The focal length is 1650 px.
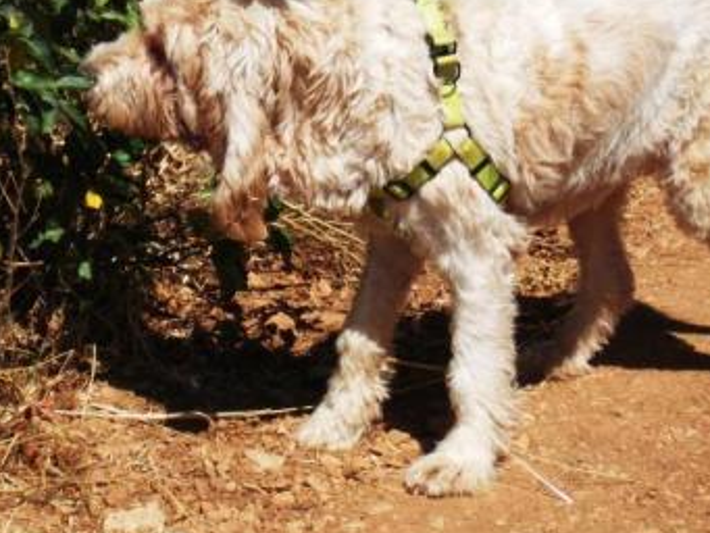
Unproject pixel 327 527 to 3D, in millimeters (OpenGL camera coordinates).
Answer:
(-83, -776, -4974)

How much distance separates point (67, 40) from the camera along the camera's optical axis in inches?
199

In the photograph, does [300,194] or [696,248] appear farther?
[696,248]

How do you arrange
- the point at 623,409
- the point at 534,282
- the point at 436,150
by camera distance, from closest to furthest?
1. the point at 436,150
2. the point at 623,409
3. the point at 534,282

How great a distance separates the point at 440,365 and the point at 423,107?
58.6 inches

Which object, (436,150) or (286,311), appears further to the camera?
(286,311)

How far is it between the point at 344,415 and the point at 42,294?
109 cm

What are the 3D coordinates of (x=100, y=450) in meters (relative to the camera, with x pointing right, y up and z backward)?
(-0.81, -0.58, -5.24)

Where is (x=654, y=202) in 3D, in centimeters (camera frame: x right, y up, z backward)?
(130, 28, -731)

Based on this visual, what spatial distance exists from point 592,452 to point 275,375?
1214 mm

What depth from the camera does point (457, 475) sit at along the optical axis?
5075 mm

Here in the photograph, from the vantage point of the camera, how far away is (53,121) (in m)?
4.87

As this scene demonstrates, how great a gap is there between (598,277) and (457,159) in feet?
4.16

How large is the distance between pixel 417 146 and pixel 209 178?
160 cm

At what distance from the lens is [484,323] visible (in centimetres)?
503

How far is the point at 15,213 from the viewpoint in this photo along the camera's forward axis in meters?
5.04

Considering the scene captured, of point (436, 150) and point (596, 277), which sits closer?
point (436, 150)

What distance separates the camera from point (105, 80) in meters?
4.79

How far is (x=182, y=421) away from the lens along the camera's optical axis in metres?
5.49

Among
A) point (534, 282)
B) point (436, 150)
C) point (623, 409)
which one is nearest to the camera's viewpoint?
point (436, 150)

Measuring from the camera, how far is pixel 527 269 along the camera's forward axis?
22.3 ft

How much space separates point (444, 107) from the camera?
15.7 feet

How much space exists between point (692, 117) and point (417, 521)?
1.58m
